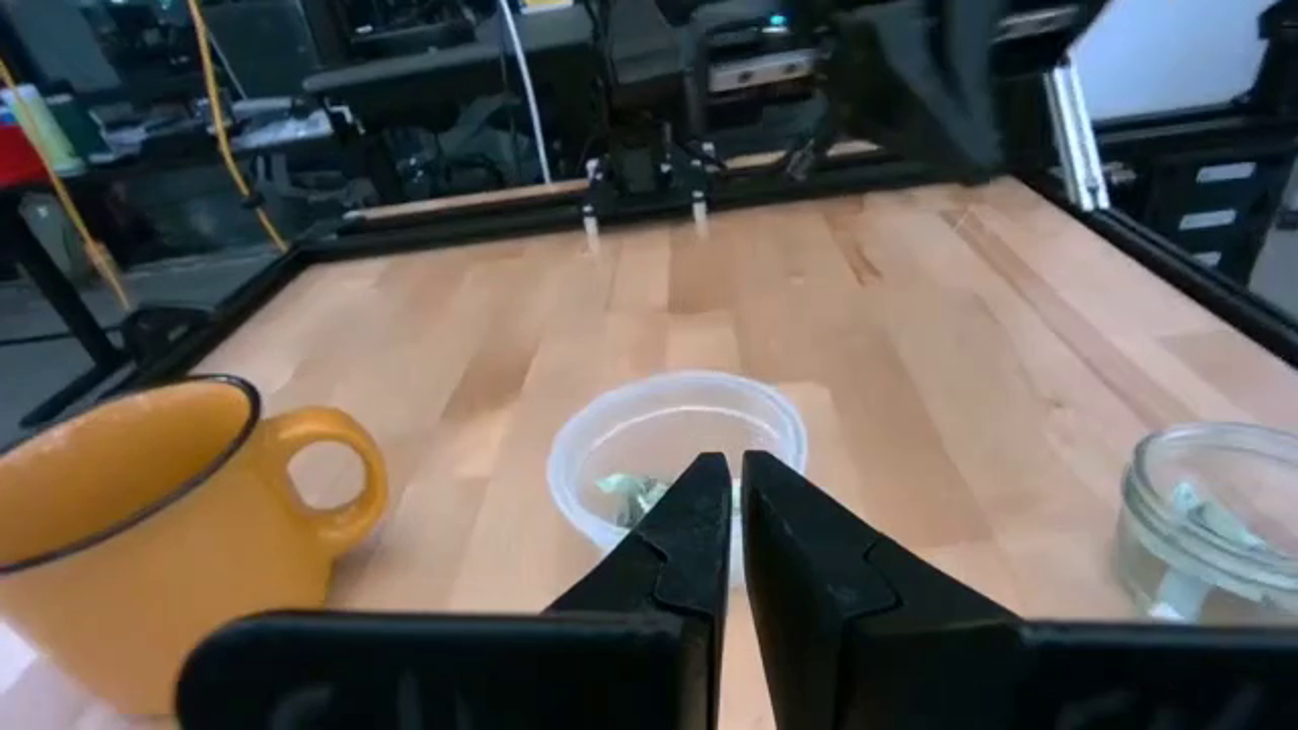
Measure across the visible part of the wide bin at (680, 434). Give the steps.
True size ~ 10.8 cm
Edge pixels: (551, 495), (786, 398)
Size in pixels = sqrt((786 - 551)**2 + (495 - 398)**2) = 254 px
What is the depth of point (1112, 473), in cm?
29.9
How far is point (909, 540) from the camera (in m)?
0.283
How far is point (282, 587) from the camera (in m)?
0.270
